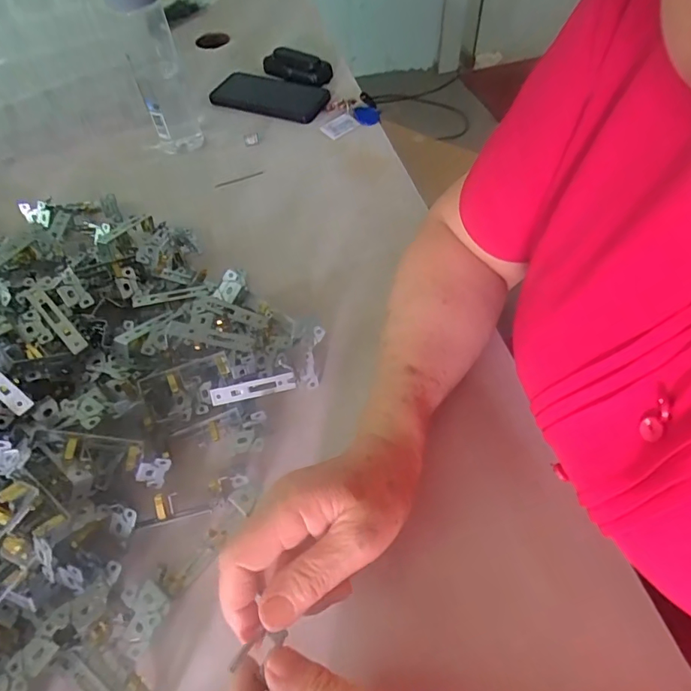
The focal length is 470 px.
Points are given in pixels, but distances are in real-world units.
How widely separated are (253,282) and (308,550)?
0.30 meters

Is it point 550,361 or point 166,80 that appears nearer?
point 550,361

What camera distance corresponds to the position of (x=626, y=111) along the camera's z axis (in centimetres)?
22.6

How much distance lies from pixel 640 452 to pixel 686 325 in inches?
2.58

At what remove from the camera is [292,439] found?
1.278 ft

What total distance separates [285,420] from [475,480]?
0.16 m

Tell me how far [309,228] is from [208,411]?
0.23m

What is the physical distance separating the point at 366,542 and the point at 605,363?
0.16 metres

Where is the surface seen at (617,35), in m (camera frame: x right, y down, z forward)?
(0.130, -0.148, 0.225)

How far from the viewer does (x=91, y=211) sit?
1.818ft

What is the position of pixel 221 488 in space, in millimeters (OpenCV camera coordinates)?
(-90, 104, 342)

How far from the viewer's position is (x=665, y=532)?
0.22 metres

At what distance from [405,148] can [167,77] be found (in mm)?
889

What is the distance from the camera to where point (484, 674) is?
0.29m

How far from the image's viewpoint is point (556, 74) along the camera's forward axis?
10.38 inches

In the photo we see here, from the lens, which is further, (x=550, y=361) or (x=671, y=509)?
(x=550, y=361)

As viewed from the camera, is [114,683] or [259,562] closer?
[259,562]

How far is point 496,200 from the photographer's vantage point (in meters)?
0.35

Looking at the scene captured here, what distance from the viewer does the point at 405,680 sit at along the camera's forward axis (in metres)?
0.29

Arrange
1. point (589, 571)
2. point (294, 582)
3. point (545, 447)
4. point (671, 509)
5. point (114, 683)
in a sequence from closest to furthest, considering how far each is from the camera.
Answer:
point (671, 509), point (294, 582), point (114, 683), point (589, 571), point (545, 447)

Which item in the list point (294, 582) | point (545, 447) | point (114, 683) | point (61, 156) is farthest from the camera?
point (61, 156)

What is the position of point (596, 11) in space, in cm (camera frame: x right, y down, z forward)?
(12.4, -16.5, 23.3)

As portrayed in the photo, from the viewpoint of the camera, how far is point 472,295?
1.257ft
